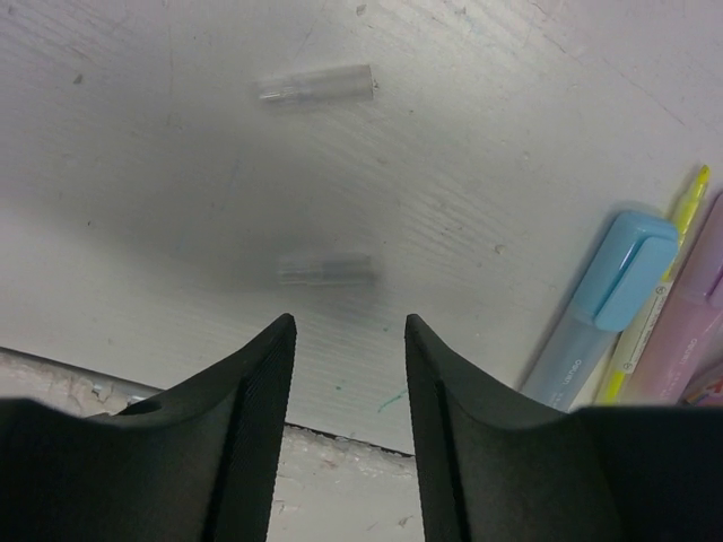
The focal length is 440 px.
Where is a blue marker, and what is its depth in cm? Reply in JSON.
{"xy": [638, 248], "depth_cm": 15.7}
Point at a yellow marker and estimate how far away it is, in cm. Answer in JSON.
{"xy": [634, 339], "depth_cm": 19.1}
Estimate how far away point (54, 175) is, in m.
0.135
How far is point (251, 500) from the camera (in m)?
0.096
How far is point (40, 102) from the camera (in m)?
0.125
